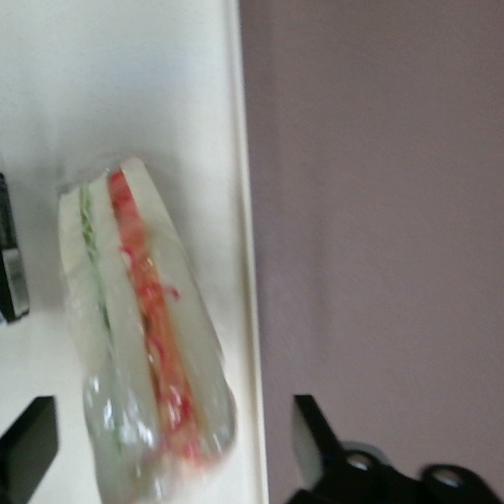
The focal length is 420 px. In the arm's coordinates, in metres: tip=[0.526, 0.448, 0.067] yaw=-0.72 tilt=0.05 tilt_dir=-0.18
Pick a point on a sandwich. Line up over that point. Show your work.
Sandwich: at (144, 356)
Spot straight below the gripper: (178, 400)
Error right in the image ≈ -0.010 m
Error up in the image ≈ 0.022 m
Image right, in the arm's axes = (cos(yaw), sin(yaw)) = (cos(-0.72), sin(-0.72)) = (0.752, -0.659)
Image up, in the arm's axes = (-sin(yaw), cos(yaw)) = (0.659, 0.752)
Move = error right × image right + error up × image up = -0.010 × (0.752, -0.659) + 0.022 × (0.659, 0.752) = (0.007, 0.023) m
Target = tip + move = (0.526, 0.448) + (0.007, 0.023) = (0.533, 0.471) m
Length of the move = √(0.007² + 0.023²) = 0.024 m
Lined up before the move (within 0.02 m)? 0.024 ≥ 0.02, so no
